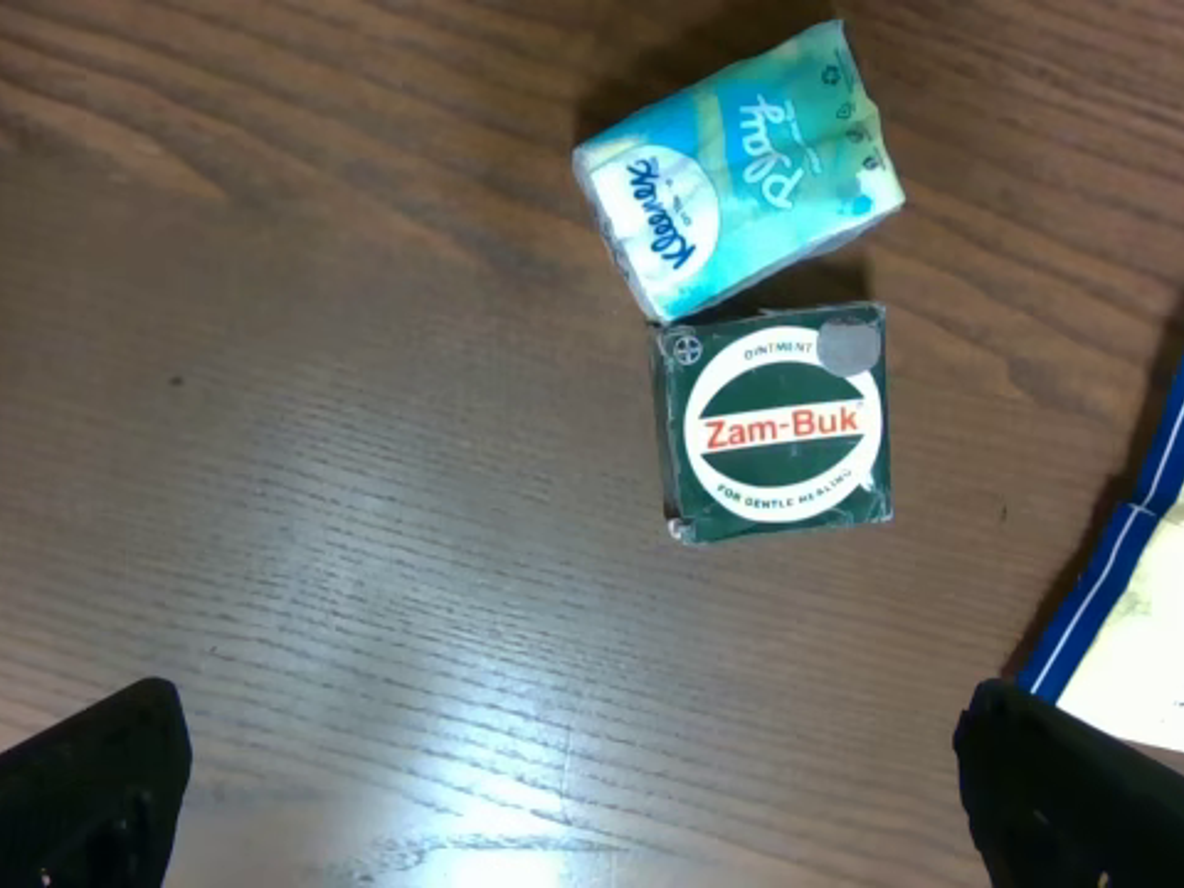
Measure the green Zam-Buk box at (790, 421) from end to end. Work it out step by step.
Real size ≈ 6.4 cm
Edges: (659, 436), (887, 411)
Apparent size = √((887 − 659)² + (436 − 411)²) = 229 px
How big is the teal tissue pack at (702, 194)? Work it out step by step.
Real size ≈ 7.6 cm
Edges: (608, 239), (876, 113)
Apparent size = √((876 − 608)² + (239 − 113)²) = 296 px
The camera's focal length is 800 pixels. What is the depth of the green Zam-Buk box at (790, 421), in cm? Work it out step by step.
Depth = focal length × real size / apparent size = 800 × 6.4 / 229 = 22.4 cm
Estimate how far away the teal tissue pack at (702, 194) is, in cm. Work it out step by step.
Depth = focal length × real size / apparent size = 800 × 7.6 / 296 = 20.5 cm
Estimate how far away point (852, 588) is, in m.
0.260
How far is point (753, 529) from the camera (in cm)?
22.9
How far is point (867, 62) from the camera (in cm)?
22.8
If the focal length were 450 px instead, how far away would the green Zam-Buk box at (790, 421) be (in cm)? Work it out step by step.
Depth = focal length × real size / apparent size = 450 × 6.4 / 229 = 12.6 cm
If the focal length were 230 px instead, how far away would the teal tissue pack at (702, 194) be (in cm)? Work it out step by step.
Depth = focal length × real size / apparent size = 230 × 7.6 / 296 = 5.9 cm
